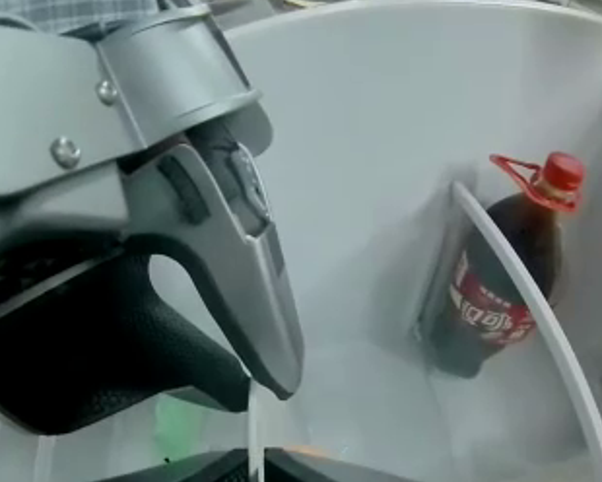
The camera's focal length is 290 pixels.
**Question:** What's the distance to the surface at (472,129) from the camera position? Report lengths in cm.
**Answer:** 22.8 centimetres.

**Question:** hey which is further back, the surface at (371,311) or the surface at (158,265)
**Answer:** The surface at (371,311).

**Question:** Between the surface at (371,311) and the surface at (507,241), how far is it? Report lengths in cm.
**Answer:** 21.6 centimetres.

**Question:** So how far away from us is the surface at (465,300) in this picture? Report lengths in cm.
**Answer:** 27.7 centimetres.

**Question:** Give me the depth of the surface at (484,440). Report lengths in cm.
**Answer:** 31.2 centimetres.

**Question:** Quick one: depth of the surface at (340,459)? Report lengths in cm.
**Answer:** 32.8 centimetres.

